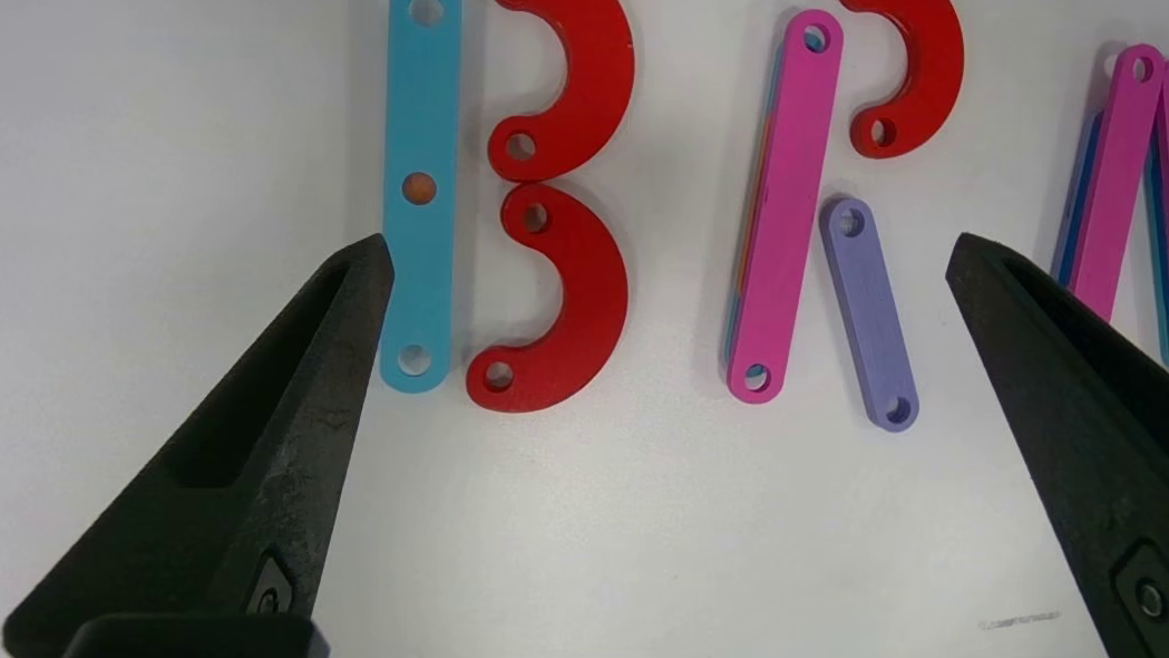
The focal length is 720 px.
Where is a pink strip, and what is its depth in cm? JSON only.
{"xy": [808, 71], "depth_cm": 23.4}
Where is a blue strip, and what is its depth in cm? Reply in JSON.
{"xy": [421, 90], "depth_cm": 20.4}
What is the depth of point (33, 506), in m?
0.20
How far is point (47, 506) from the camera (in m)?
0.20
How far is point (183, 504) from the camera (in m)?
0.07
